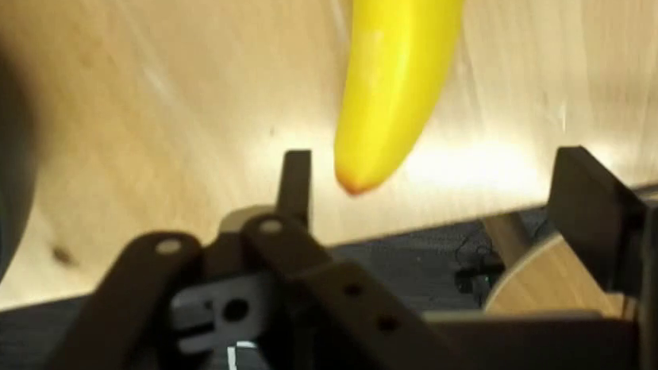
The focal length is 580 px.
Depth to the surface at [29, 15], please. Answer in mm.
Approx. 241 millimeters.
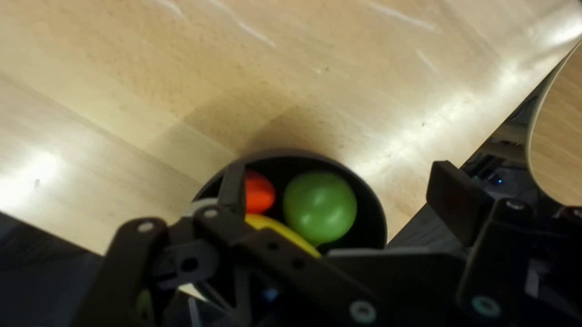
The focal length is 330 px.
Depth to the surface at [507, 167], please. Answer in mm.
Approx. 1216 millimeters.
